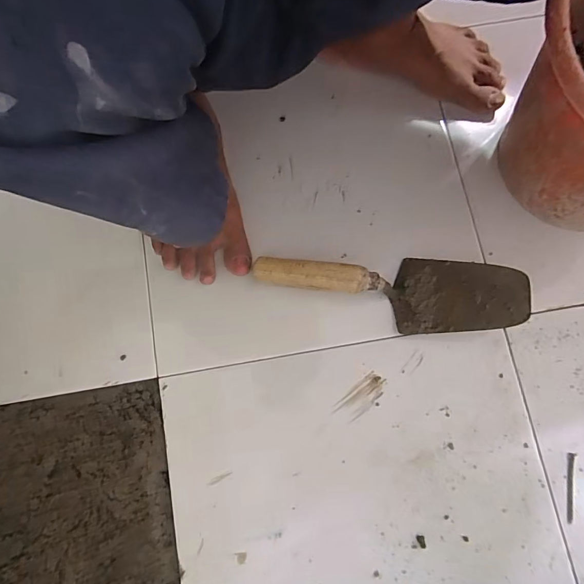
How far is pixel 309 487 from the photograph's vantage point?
1.357ft

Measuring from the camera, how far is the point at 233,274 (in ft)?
1.58

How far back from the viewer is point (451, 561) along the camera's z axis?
15.40 inches

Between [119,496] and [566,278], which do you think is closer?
[119,496]

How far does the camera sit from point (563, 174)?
39.9cm

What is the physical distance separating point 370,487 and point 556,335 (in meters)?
0.27

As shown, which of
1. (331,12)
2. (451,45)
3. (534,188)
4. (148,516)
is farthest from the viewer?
(451,45)

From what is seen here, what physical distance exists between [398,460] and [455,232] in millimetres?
277

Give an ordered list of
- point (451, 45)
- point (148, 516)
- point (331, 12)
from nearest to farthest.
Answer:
point (331, 12) < point (148, 516) < point (451, 45)

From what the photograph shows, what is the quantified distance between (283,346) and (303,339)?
0.98 inches

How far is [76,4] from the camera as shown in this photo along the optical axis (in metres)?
0.14

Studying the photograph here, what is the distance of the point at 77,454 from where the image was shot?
423 millimetres

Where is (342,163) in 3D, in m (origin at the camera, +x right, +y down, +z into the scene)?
(0.065, -0.162, 0.517)

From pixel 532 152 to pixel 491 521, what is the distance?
1.272 feet

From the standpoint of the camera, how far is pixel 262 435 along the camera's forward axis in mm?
435

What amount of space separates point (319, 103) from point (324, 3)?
0.26m

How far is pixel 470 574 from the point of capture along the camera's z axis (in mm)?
389

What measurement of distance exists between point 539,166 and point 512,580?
1.404 ft

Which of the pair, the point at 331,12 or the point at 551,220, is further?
the point at 551,220

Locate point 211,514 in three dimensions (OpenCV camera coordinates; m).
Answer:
(-0.086, 0.239, 0.408)

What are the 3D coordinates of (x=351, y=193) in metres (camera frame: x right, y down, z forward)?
(0.074, -0.120, 0.504)

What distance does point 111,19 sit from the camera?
0.15 m

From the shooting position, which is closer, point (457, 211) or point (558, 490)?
point (558, 490)
